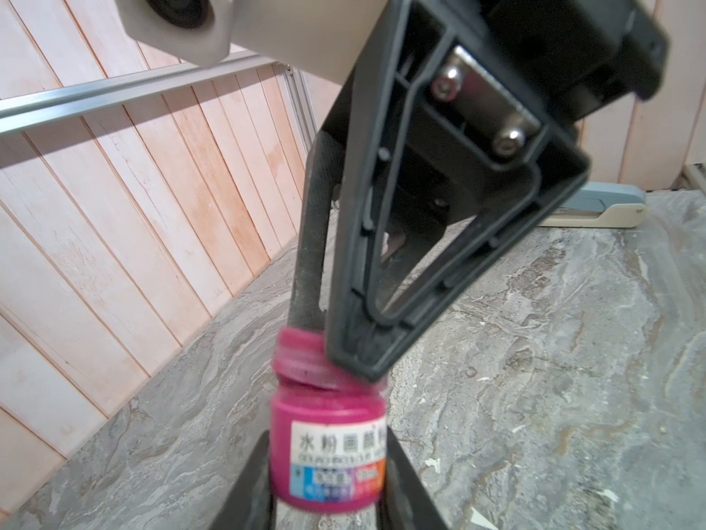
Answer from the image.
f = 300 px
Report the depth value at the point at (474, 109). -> 0.077m
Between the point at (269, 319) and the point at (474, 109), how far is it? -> 0.471m
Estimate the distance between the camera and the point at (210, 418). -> 0.364m
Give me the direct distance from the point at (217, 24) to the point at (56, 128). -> 0.477m
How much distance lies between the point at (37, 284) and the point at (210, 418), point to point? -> 0.286m
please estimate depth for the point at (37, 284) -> 0.355m
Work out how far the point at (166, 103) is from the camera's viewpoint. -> 0.483m
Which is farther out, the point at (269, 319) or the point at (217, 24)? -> the point at (269, 319)
